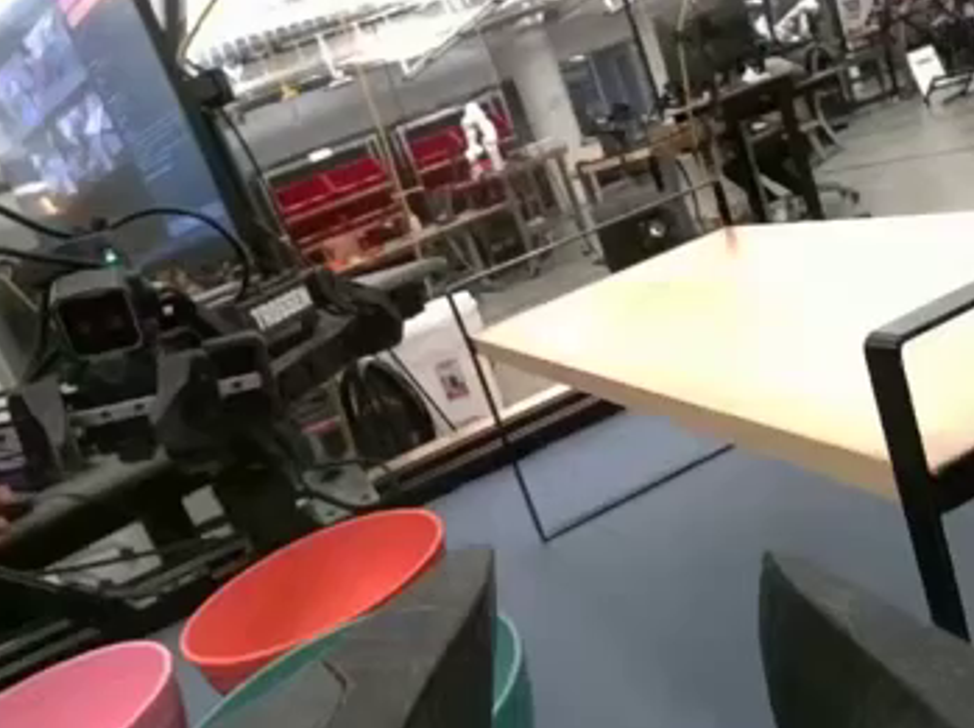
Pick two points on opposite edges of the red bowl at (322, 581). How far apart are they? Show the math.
Actual size ≈ 15.6 cm
Edges: (188, 658), (435, 517)
Size in pixels = √((435 - 188)² + (658 - 517)²) = 284 px
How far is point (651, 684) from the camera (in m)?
0.429
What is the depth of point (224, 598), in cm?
54.9
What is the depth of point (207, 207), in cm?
105.7
